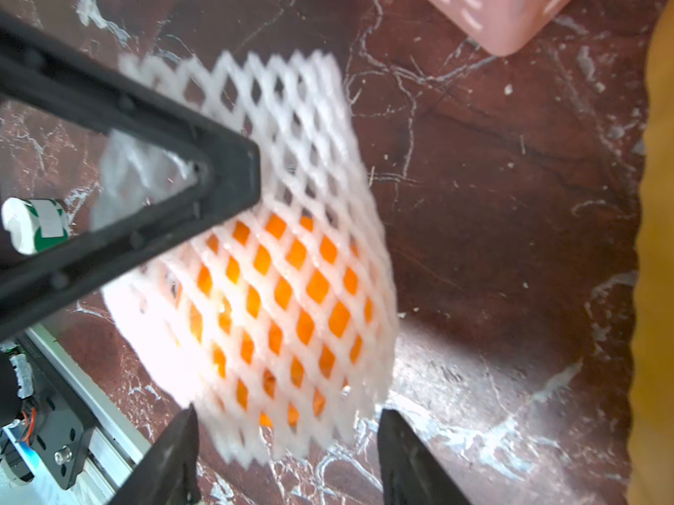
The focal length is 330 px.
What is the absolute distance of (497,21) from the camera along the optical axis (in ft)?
0.34

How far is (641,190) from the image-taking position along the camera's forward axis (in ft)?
0.40

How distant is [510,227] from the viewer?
0.14 meters

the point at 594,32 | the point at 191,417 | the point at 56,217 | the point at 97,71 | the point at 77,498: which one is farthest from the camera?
the point at 77,498

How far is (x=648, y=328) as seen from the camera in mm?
125

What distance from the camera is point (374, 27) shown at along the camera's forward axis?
0.490ft

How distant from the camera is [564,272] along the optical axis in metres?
0.14

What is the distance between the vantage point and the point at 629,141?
12.8cm

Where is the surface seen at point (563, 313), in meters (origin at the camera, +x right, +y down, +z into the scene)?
(0.081, 0.020, 0.139)

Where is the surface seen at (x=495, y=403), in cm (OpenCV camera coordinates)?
(6.2, 5.6, 14.9)

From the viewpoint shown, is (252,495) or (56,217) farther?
(56,217)

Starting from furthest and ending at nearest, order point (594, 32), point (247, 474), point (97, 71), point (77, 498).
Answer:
point (77, 498) > point (247, 474) > point (594, 32) > point (97, 71)

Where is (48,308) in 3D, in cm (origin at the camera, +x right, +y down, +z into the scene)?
(-5.2, 0.9, 5.3)

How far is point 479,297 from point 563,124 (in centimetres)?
6.6

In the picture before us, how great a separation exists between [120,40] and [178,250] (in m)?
0.20

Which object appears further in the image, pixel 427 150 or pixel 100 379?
pixel 100 379

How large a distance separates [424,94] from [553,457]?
142 mm

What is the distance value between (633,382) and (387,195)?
104mm

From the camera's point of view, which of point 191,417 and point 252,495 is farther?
point 252,495

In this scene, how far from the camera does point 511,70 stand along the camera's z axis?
13.6cm

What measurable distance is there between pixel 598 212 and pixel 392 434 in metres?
0.10

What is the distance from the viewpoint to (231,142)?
76 millimetres

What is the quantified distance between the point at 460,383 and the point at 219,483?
0.16 metres
